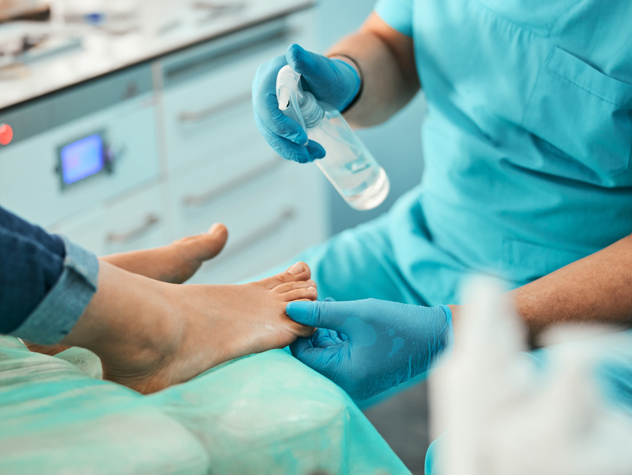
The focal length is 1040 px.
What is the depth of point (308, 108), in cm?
126.4
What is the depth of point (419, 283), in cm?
136.7
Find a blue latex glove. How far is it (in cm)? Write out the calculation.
Location: (370, 342)
Edge pixels: (290, 346), (450, 342)
Size in the image = sqrt((450 - 290)^2 + (346 - 342)^2) = 160 px
Actual size: about 17.4 cm
Depth = focal length * actual size / size in the image = 1040 * 17.4 / 160 = 113.1 cm
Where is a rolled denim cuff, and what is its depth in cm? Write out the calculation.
Location: (63, 298)
Edge pixels: (35, 342), (91, 252)
Size in the image = sqrt((91 - 35)^2 + (342 - 252)^2) = 106 px
Actual size: about 9.8 cm
Depth = focal length * actual size / size in the image = 1040 * 9.8 / 106 = 96.2 cm
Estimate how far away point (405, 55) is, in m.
1.485
